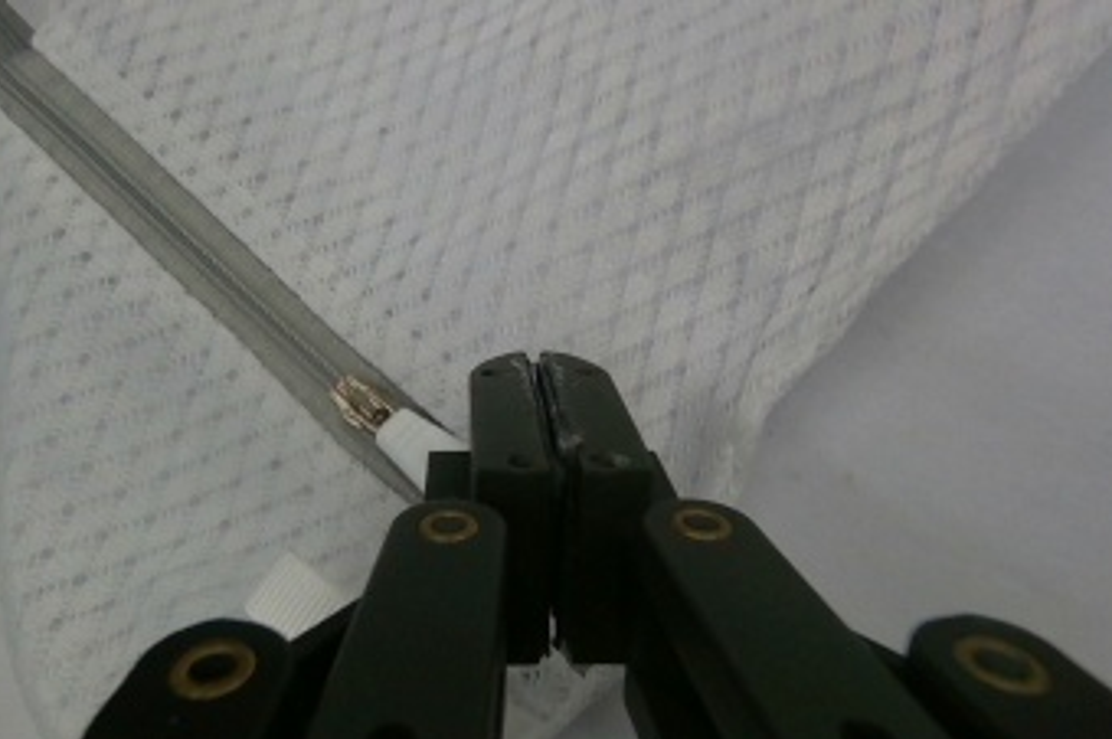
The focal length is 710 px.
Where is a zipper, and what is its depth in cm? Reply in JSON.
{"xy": [331, 380], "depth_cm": 11.8}
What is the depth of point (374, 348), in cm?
11.9
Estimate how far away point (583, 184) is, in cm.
13.1
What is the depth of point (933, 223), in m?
0.115
